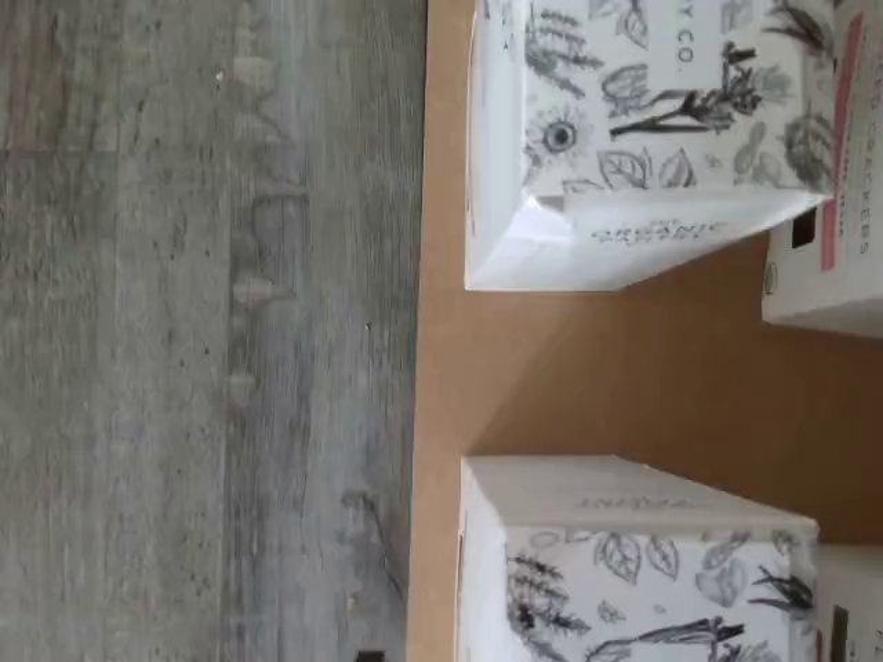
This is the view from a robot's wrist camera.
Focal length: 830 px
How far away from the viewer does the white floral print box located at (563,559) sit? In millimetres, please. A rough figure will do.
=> 161 mm
